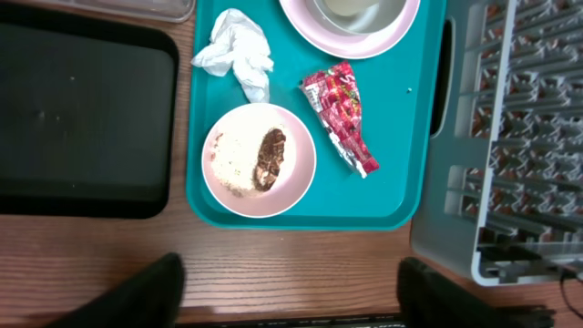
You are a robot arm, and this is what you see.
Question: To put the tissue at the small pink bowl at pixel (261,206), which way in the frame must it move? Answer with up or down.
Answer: down

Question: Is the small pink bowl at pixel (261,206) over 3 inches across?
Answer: yes

